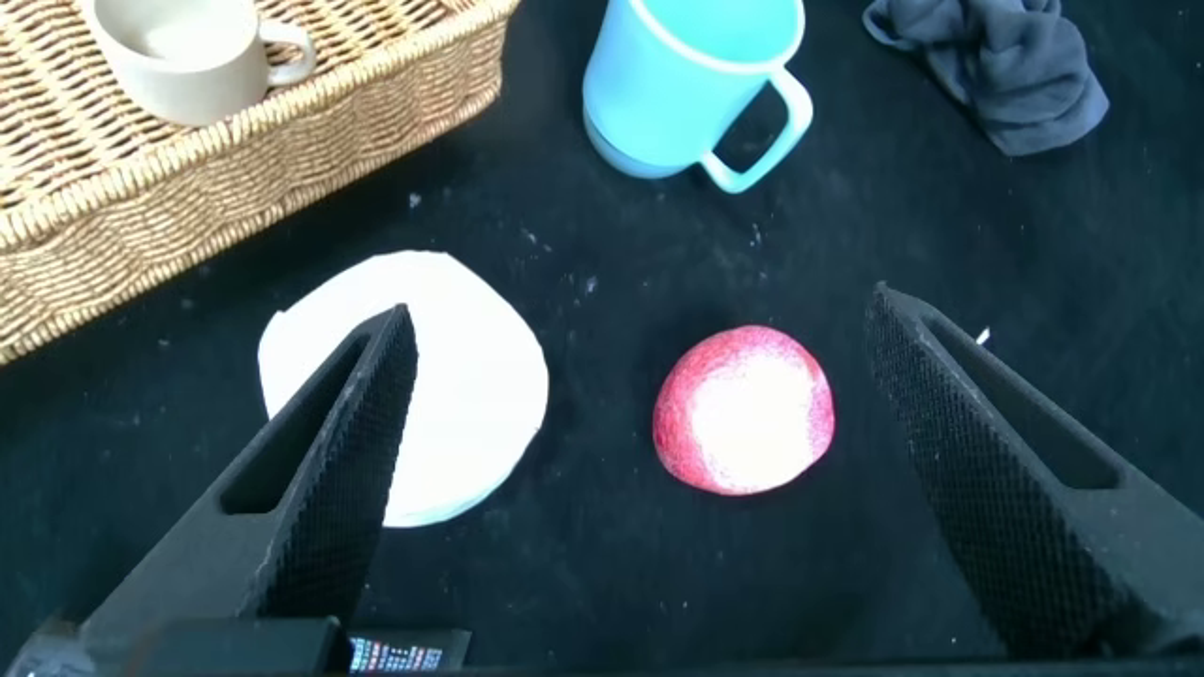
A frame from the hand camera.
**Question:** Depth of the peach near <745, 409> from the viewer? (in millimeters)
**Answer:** Close to 225 mm.

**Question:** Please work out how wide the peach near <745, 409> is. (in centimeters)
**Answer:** About 7.1 cm across.

